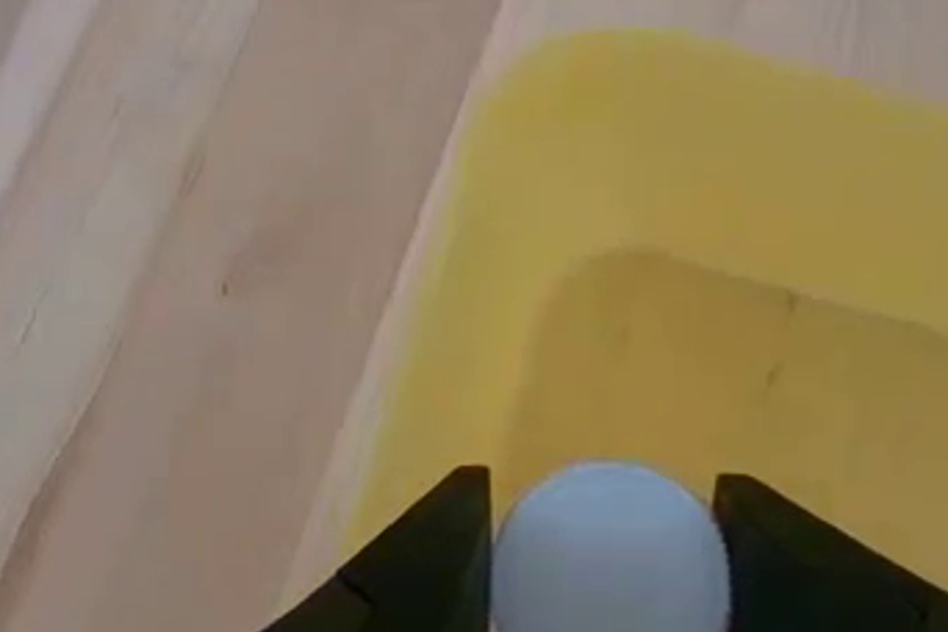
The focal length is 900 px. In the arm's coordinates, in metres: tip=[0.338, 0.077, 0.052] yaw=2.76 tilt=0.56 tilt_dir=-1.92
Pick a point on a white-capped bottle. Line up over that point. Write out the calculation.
White-capped bottle: at (605, 583)
Where the gripper would land: (614, 522)
Error right in the picture ≈ -0.002 m
Error up in the picture ≈ -0.007 m
Picture right, in the arm's axes = (cos(yaw), sin(yaw)) = (cos(2.76), sin(2.76)) = (-0.928, 0.372)
Picture up, in the arm's axes = (-sin(yaw), cos(yaw)) = (-0.372, -0.928)
Move = error right × picture right + error up × picture up = -0.002 × (-0.928, 0.372) + (-0.007) × (-0.372, -0.928) = (0.004, 0.006) m
New position = tip + move = (0.338, 0.077) + (0.004, 0.006) = (0.342, 0.083) m
Distance to move = √(0.004² + 0.006²) = 0.007 m
Lined up to begin with (within 0.02 m)? 0.007 < 0.02, so yes
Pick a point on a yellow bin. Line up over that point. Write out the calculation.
Yellow bin: at (941, 189)
Where the gripper would land: (614, 522)
Error right in the picture ≈ 0.070 m
Error up in the picture ≈ 0.066 m
Picture right, in the arm's axes = (cos(yaw), sin(yaw)) = (cos(2.76), sin(2.76)) = (-0.928, 0.372)
Picture up, in the arm's axes = (-sin(yaw), cos(yaw)) = (-0.372, -0.928)
Move = error right × picture right + error up × picture up = 0.070 × (-0.928, 0.372) + 0.066 × (-0.372, -0.928) = (-0.090, -0.035) m
New position = tip + move = (0.338, 0.077) + (-0.090, -0.035) = (0.248, 0.042) m
Distance to move = √((-0.090)² + (-0.035)²) = 0.097 m
Lined up to begin with (within 0.02 m)? 0.097 ≥ 0.02, so no
